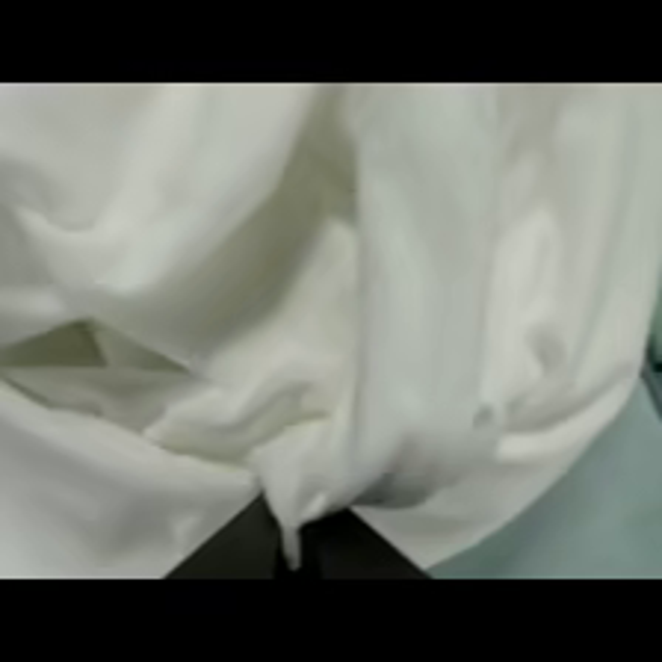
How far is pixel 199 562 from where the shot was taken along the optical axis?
0.138 m

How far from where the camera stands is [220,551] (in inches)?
5.64

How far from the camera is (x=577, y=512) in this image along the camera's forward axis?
222mm

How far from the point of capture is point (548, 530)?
0.222m

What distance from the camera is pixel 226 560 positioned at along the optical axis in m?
0.139

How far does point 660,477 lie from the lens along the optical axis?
219 millimetres
